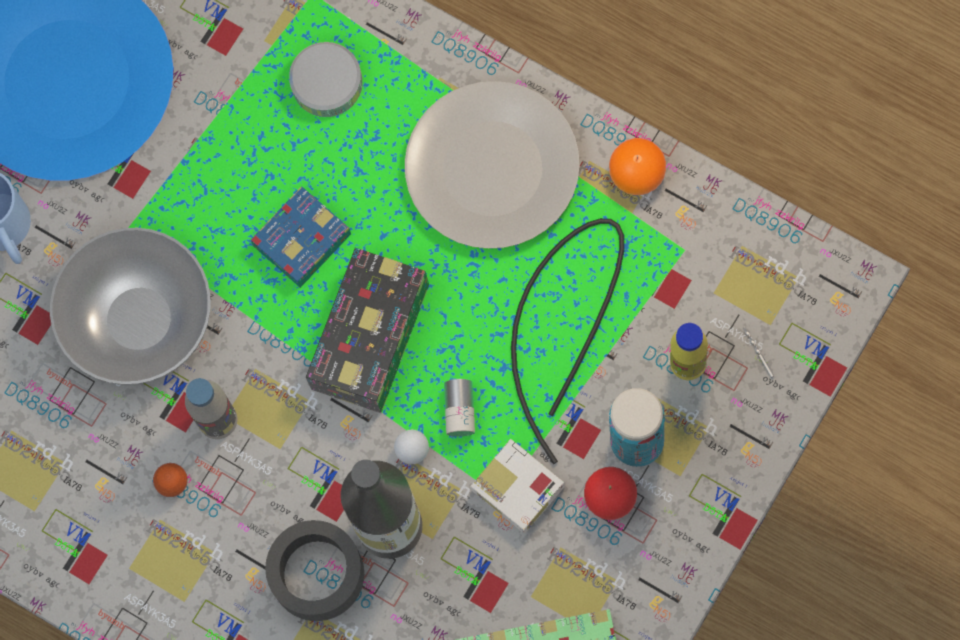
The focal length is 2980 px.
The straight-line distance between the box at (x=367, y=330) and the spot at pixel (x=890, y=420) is 1.0 metres.
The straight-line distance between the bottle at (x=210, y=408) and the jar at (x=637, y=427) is 0.5 metres.
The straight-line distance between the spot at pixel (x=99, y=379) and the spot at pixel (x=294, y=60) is 0.4 metres.
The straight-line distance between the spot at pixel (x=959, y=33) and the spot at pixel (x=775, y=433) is 1.1 metres.
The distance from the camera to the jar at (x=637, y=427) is 3.3 metres.
